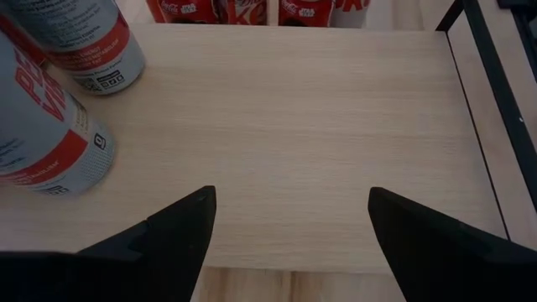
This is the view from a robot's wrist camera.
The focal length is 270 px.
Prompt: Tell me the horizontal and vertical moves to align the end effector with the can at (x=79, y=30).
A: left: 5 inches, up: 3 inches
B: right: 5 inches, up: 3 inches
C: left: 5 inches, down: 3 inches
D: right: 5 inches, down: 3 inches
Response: A

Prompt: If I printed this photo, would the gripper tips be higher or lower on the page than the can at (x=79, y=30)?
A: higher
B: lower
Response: B

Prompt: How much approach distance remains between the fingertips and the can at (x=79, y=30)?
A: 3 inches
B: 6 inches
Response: A

